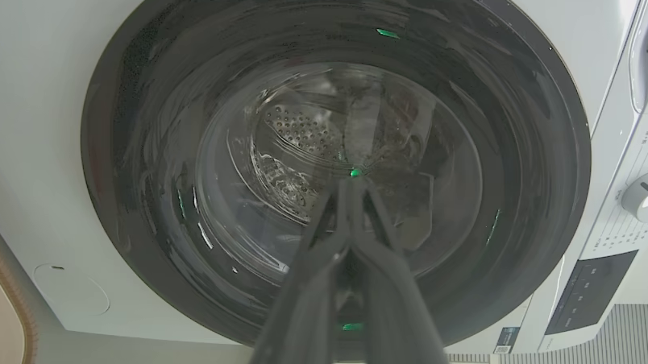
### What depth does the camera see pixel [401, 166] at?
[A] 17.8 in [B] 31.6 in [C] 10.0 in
A

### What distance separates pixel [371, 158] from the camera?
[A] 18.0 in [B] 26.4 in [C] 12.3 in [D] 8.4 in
A

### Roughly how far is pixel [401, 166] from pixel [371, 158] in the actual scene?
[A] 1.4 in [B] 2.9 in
A

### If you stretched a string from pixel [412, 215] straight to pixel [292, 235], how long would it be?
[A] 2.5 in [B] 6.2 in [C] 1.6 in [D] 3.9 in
B

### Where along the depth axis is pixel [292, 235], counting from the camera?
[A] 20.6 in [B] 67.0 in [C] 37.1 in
A

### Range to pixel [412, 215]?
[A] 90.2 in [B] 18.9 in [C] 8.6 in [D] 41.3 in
B

